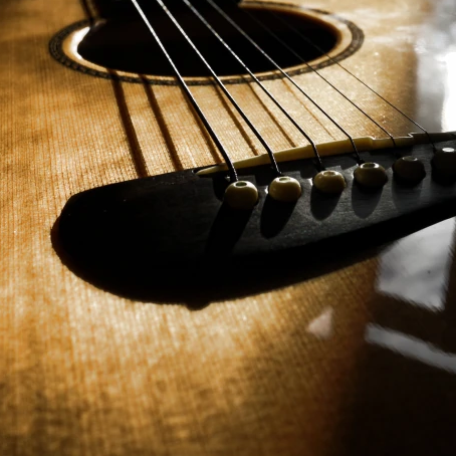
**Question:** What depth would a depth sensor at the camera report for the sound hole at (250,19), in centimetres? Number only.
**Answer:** 32.0

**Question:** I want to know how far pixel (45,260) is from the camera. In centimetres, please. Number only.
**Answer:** 19.3

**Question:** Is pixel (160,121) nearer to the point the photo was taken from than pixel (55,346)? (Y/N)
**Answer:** N

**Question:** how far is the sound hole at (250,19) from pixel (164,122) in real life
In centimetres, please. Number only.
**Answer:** 9.9

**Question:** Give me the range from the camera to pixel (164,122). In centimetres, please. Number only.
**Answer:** 23.4

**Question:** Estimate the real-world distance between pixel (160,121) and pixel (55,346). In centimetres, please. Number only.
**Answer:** 7.7

